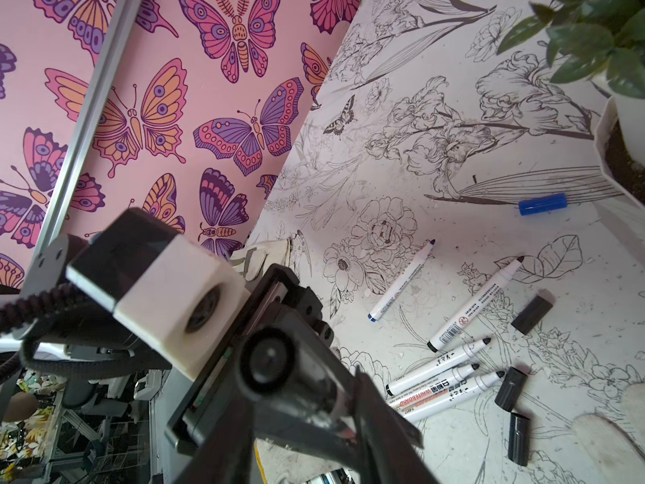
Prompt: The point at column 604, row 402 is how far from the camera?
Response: 8.9 inches

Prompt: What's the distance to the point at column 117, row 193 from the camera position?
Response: 22.6 inches

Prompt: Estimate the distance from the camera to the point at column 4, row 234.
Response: 19.8 inches

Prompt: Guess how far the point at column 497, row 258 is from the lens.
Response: 11.8 inches

